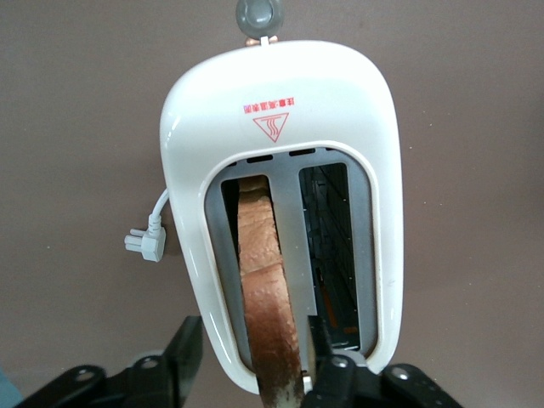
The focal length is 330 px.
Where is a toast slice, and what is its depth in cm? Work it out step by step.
Location: (264, 288)
Endpoints: (242, 298), (287, 290)
Size in pixels = sqrt((287 - 242)^2 + (298 - 290)^2) = 46 px
Physical size ≈ 1.7 cm
Depth = focal length * physical size / size in pixels = 330 * 1.7 / 46 = 12.2 cm
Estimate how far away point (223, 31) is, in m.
0.289
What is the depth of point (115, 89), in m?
0.302
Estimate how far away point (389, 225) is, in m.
0.181
